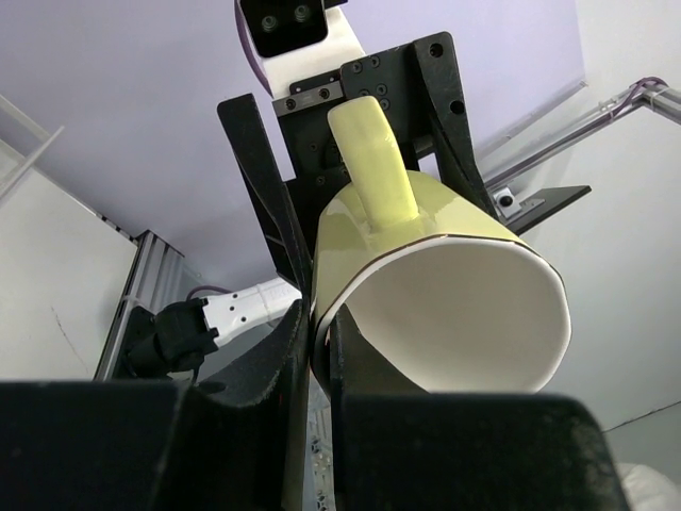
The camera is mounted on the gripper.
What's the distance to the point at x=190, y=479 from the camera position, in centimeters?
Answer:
It's 3.2 cm away.
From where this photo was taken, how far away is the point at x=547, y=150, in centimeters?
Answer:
About 78.8 cm.
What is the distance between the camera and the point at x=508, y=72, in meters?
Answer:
Close to 0.747 m.
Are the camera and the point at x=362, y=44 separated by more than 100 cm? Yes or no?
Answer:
No.
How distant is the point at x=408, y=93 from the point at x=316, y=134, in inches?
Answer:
Just about 2.2 in.
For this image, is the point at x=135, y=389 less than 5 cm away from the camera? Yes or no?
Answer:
Yes.
